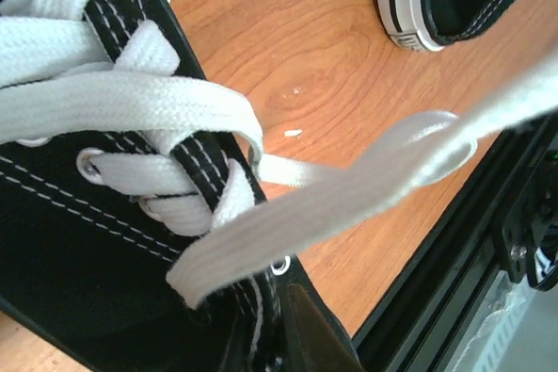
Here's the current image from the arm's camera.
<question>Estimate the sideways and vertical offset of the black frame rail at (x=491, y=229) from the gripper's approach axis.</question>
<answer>Right 18.4cm; down 9.4cm</answer>
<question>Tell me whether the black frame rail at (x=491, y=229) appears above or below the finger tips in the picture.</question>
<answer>Above</answer>
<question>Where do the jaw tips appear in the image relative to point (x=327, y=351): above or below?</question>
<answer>Above</answer>
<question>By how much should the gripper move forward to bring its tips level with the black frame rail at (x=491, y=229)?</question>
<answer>17.9cm</answer>
